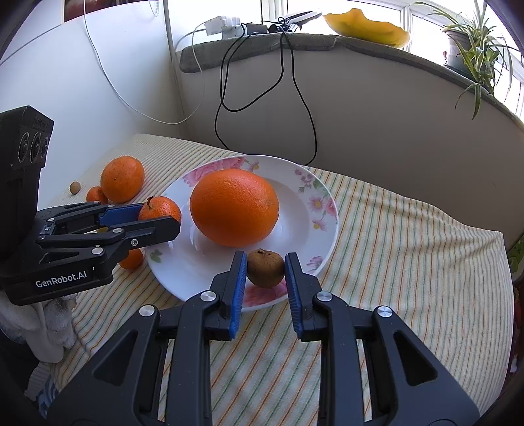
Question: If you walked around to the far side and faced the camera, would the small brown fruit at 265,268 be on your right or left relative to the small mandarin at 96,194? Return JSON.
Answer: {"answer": "left"}

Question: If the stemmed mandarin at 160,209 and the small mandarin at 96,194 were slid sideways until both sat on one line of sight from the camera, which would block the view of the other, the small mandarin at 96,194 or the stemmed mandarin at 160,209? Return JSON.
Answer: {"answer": "the stemmed mandarin"}

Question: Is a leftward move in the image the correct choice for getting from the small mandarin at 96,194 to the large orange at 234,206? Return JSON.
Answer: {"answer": "no"}

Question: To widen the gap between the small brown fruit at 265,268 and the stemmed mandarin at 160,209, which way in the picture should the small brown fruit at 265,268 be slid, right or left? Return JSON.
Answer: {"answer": "right"}

